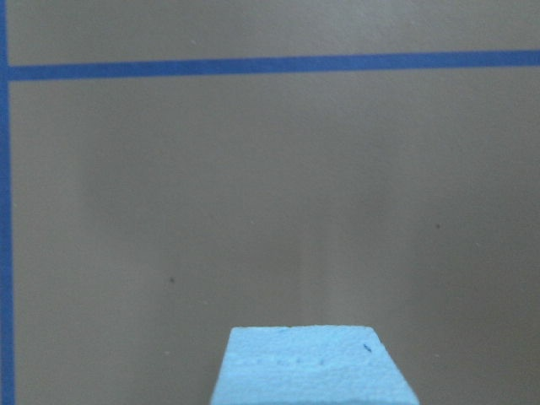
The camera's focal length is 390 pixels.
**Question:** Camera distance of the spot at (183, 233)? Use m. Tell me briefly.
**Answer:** The spot at (183, 233) sits about 0.254 meters away.

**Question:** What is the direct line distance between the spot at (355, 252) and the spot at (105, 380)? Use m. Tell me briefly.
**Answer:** ~0.184 meters

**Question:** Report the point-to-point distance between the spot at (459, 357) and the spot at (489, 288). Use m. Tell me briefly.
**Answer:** I get 0.048 meters.

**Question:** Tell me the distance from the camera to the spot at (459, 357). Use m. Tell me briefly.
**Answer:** The spot at (459, 357) sits about 0.247 meters away.

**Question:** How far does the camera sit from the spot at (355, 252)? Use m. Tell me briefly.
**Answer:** It's roughly 0.249 meters from the lens.

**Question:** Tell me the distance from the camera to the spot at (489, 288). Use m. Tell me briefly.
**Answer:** Somewhere near 0.246 meters.

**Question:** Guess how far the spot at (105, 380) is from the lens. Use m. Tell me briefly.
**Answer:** It's 0.256 meters away.

